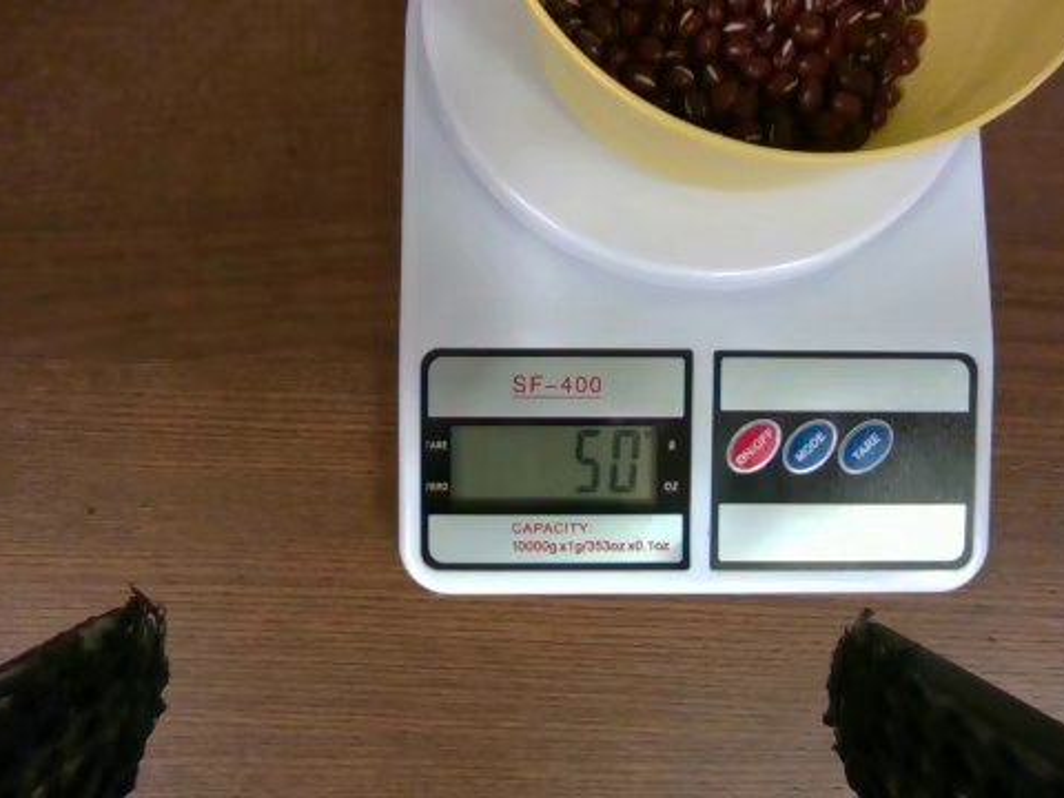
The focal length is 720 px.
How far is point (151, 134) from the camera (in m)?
0.209
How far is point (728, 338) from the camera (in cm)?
18.3
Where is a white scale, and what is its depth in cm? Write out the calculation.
Pixel: (688, 300)
Edge pixels: (402, 297), (989, 297)
Size in pixels = 989 - 402 = 587 px
True size: about 15.2 cm
Distance = focal length * true size / size in pixels = 720 * 15.2 / 587 = 18.6 cm
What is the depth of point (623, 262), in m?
0.173
